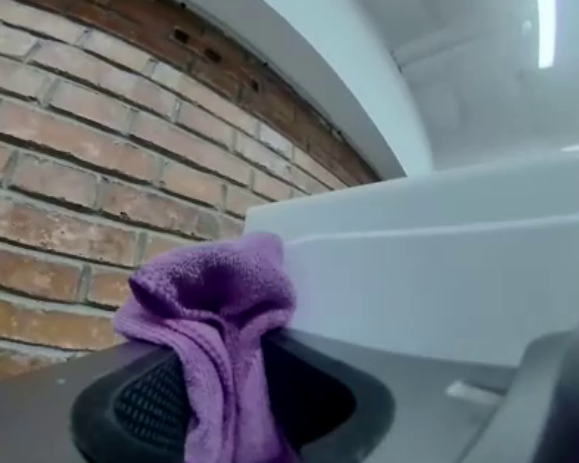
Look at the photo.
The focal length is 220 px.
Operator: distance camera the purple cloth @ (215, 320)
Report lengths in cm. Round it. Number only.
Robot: 9
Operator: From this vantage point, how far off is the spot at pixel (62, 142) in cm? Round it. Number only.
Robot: 17
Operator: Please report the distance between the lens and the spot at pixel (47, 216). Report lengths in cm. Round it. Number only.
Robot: 16
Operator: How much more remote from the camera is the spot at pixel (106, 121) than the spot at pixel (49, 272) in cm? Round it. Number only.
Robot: 6
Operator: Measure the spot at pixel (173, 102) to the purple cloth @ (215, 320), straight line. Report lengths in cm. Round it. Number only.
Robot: 36
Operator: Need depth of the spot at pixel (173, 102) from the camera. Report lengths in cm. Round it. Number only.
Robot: 30
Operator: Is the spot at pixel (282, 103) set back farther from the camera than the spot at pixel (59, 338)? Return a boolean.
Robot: true
